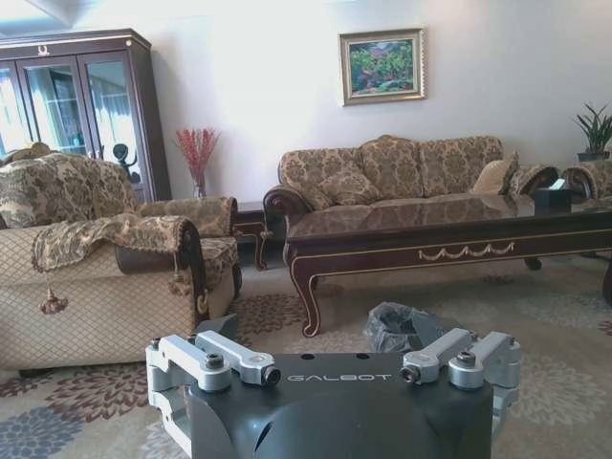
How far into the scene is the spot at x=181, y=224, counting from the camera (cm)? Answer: Around 145.3 centimetres.
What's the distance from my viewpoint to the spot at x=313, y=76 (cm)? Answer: The spot at x=313, y=76 sits about 362.6 centimetres away.
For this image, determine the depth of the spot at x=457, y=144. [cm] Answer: About 346.8 centimetres from the camera.
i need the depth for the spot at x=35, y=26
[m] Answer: Around 3.472 metres.
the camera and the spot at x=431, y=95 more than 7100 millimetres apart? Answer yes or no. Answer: No.
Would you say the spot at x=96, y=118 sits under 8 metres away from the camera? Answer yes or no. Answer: Yes.
